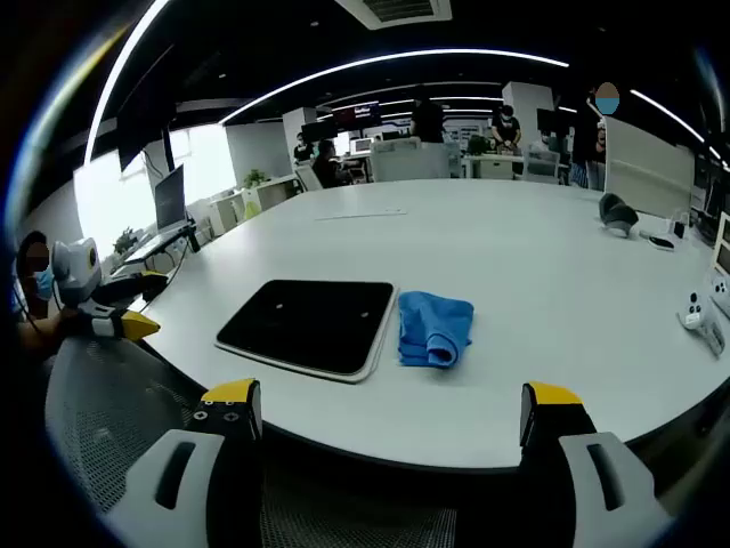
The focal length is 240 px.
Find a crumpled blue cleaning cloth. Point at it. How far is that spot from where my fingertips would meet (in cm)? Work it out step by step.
Where the fingertips would meet: at (399, 376), depth ≈ 12.8 cm
Crumpled blue cleaning cloth: at (435, 330), depth ≈ 20.7 cm
Forward = object depth - fingertip depth = 20.7 - 12.8 = 7.9 cm
Right of the fingertips ≈ 3.8 cm
Down from the fingertips ≈ -0.9 cm
Distance = sqrt(forward^2 + right^2 + down^2) = sqrt(7.9^2 + 3.8^2 + (-0.9)^2) = 8.8 cm
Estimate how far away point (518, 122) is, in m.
3.212
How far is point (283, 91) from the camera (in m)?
3.728
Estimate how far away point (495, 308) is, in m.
0.260
